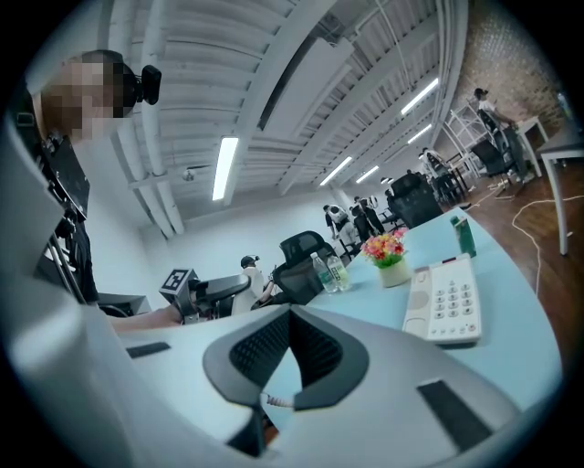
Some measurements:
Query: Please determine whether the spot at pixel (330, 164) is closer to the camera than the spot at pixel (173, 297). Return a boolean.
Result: false
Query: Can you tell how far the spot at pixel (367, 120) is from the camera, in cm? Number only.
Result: 300
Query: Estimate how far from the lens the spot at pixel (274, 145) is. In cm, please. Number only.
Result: 265
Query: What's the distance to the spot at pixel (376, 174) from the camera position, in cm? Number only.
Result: 494
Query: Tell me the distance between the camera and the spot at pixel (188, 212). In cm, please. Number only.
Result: 276
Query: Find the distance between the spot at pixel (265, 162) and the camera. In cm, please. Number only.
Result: 302
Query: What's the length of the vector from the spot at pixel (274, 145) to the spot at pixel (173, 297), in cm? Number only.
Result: 316
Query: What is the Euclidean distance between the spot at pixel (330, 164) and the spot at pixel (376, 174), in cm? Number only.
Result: 216
